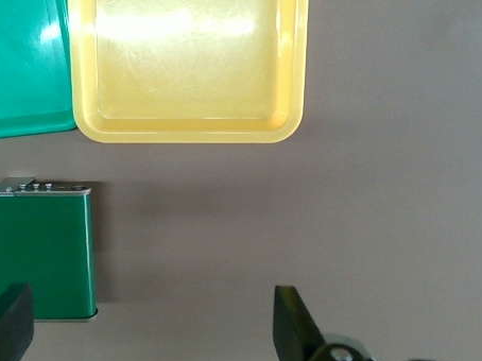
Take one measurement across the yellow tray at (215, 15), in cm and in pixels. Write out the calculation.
Real span: about 26.1 cm
Endpoints: (70, 15), (306, 15)
Span in the image = 306 - 70 = 236 px
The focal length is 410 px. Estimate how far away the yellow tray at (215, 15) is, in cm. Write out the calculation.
Distance from the camera = focal length * real span / span in the image = 410 * 26.1 / 236 = 45.3 cm
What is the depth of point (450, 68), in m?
0.488
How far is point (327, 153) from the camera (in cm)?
50.9
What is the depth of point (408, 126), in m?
0.502
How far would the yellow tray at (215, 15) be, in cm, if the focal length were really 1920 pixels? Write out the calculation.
Distance from the camera = focal length * real span / span in the image = 1920 * 26.1 / 236 = 212.3 cm
